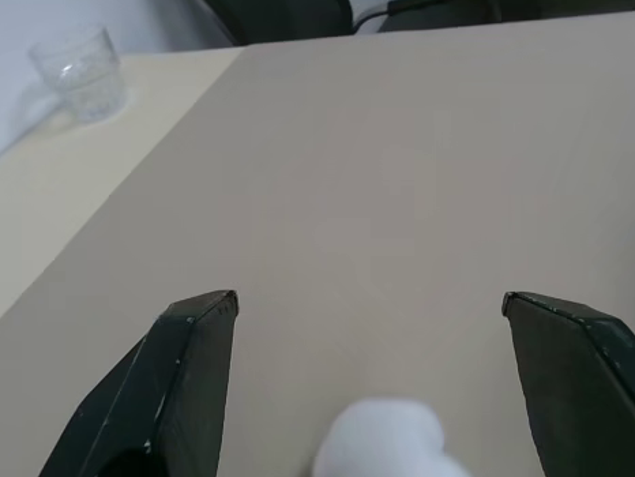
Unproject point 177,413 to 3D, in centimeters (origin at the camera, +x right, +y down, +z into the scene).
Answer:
(-1.7, 2.1, 6.5)

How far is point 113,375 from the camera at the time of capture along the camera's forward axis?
0.068m

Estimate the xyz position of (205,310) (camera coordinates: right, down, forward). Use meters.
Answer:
(-0.017, 0.011, 0.082)

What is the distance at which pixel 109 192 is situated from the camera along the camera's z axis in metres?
0.500

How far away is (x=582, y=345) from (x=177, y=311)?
5.8 centimetres

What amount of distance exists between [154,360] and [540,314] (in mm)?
62

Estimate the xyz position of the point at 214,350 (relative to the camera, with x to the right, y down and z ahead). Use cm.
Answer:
(-1.6, 1.8, 8.4)

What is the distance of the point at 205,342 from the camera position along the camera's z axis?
78 millimetres

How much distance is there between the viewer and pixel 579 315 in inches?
3.04

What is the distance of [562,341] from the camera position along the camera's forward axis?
7.9 centimetres

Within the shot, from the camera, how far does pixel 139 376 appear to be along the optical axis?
0.218 ft

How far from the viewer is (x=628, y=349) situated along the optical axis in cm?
6.9

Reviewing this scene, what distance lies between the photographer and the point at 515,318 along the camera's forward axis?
0.330 ft

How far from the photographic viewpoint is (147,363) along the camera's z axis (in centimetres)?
6.8
